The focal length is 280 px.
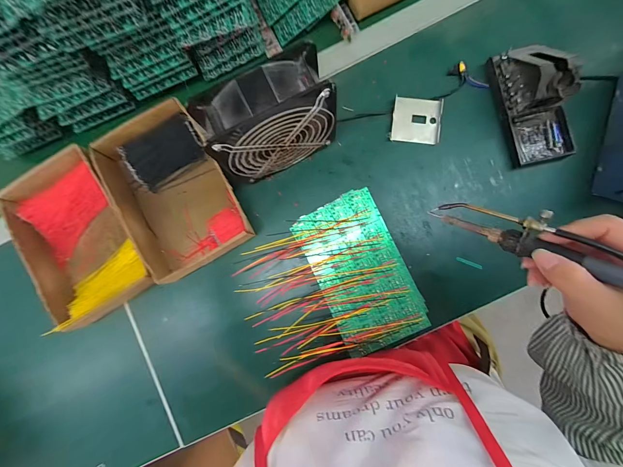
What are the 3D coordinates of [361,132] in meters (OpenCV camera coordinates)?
(0.074, -0.152, 0.417)

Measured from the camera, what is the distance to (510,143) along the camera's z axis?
0.391 meters

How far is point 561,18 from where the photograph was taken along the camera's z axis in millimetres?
415

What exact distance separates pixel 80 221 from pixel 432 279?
0.546 m

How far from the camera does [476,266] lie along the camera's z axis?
0.387 m

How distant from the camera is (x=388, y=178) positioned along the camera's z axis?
1.339 feet

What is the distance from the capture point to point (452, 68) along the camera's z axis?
0.413 metres

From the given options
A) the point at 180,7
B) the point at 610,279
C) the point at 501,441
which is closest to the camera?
the point at 610,279

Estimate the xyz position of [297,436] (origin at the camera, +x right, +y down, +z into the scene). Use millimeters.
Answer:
(-12, 177, 243)

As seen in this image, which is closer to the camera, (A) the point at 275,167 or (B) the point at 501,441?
(B) the point at 501,441

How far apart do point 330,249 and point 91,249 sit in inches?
15.10

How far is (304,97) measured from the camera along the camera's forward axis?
0.281m

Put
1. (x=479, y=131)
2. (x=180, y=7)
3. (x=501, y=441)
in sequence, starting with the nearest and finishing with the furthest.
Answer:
(x=501, y=441) → (x=180, y=7) → (x=479, y=131)

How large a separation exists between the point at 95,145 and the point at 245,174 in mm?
228

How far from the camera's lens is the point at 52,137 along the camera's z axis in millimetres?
458

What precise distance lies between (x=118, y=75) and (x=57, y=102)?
0.293 feet

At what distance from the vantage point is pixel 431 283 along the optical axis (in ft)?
1.319

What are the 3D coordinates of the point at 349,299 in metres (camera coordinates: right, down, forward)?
(0.047, 0.081, 0.344)

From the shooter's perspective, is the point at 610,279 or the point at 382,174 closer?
the point at 610,279

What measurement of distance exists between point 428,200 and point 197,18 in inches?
15.38

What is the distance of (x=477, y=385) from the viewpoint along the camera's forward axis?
10.04 inches

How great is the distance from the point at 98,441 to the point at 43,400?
0.381 ft
